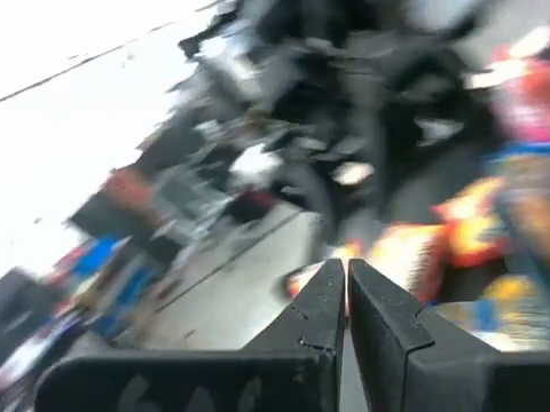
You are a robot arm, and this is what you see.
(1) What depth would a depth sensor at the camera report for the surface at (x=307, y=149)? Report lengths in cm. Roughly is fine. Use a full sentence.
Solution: The range from the camera to the surface at (x=307, y=149) is 32 cm.
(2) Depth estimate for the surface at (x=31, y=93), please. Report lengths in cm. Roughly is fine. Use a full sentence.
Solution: The distance between the lens and the surface at (x=31, y=93) is 369 cm.
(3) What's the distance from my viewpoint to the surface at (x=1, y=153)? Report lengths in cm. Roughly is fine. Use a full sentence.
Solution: From where the picture was taken, the surface at (x=1, y=153) is about 363 cm away.
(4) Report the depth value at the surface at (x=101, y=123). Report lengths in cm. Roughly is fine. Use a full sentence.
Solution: The range from the camera to the surface at (x=101, y=123) is 395 cm.
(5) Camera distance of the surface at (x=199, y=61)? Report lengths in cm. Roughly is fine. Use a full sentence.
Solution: Looking through the camera, the surface at (x=199, y=61) is about 119 cm away.
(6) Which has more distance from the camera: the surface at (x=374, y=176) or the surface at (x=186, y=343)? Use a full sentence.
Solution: Checking the surface at (x=186, y=343) against the surface at (x=374, y=176), the farther from the camera turns out to be the surface at (x=186, y=343).
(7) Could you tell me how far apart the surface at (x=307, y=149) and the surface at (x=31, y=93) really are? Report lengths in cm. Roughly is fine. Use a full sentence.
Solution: A straight line from the surface at (x=307, y=149) to the surface at (x=31, y=93) would be 420 cm long.
